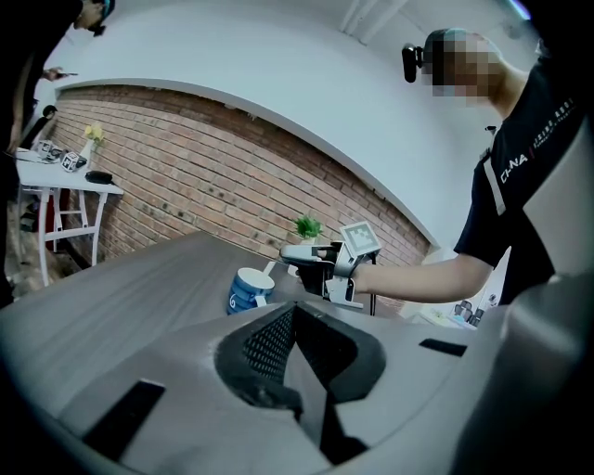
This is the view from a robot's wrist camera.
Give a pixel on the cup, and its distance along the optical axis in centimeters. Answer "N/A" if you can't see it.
(248, 289), 22.3 centimetres
